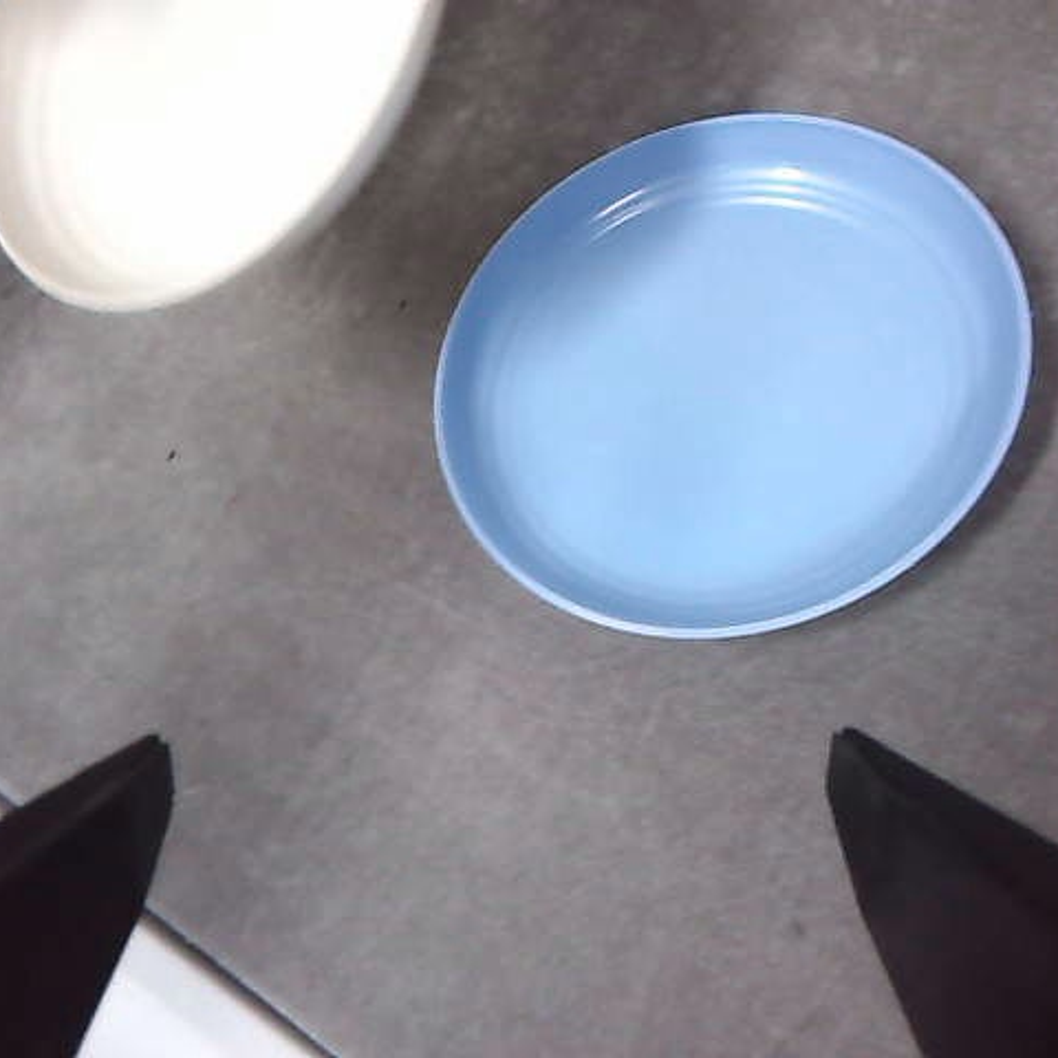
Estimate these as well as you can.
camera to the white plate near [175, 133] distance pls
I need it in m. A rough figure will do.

0.35 meters

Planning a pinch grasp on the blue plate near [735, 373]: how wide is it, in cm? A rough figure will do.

20 centimeters

